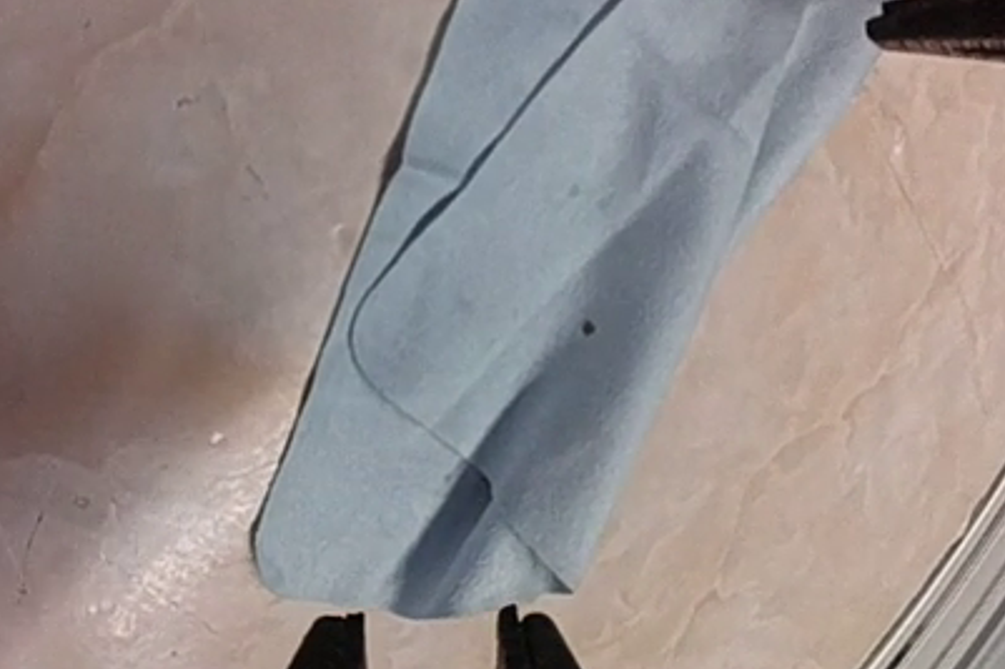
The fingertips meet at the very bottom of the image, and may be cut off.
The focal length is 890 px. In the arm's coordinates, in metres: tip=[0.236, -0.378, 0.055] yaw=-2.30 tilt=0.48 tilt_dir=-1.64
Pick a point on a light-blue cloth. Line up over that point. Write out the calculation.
Light-blue cloth: pixel (650, 61)
Spot straight below the gripper: (315, 483)
Gap right in the picture ≈ 0.061 m
Gap up in the picture ≈ 0.067 m
Picture right, in the arm's axes = (cos(yaw), sin(yaw)) = (cos(-2.30), sin(-2.30)) = (-0.666, -0.746)
Picture up, in the arm's axes = (-sin(yaw), cos(yaw)) = (0.746, -0.666)
Move = gap right * picture right + gap up * picture up = 0.061 * (-0.666, -0.746) + 0.067 * (0.746, -0.666) = (0.009, -0.090) m
Target = tip + move = (0.236, -0.378) + (0.009, -0.090) = (0.245, -0.468) m
Length of the move = sqrt(0.009^2 + (-0.090)^2) = 0.090 m
Already lined up (within 0.02 m)? 0.090 >= 0.02, so no
